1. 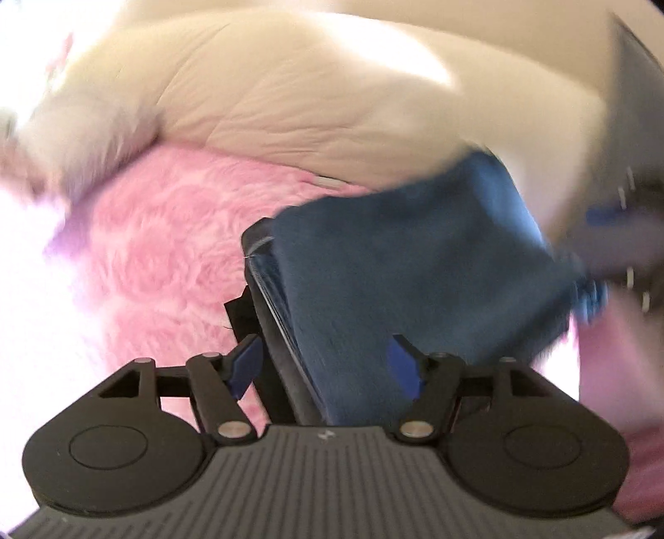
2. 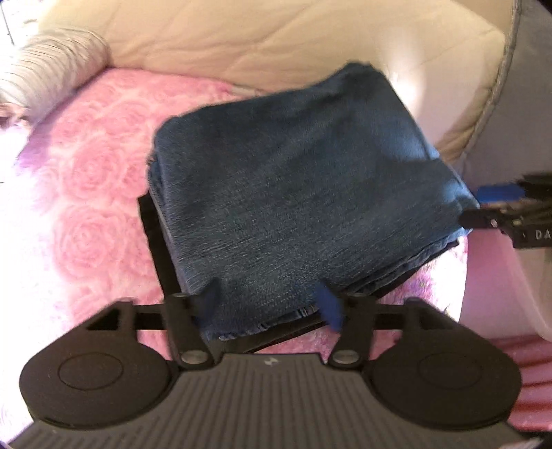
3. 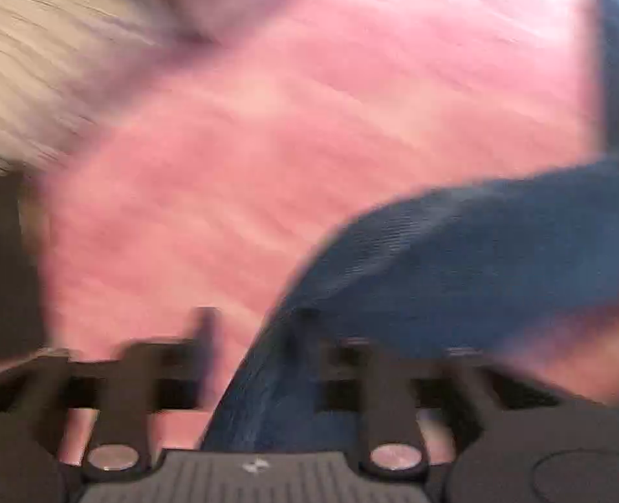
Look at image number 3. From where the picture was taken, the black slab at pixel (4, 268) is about 316mm away.
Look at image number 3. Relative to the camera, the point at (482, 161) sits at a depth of 317mm.
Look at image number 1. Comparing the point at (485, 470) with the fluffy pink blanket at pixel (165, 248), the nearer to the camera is the point at (485, 470).
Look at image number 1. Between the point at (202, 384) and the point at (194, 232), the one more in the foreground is the point at (202, 384).
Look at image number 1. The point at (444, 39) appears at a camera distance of 383mm.
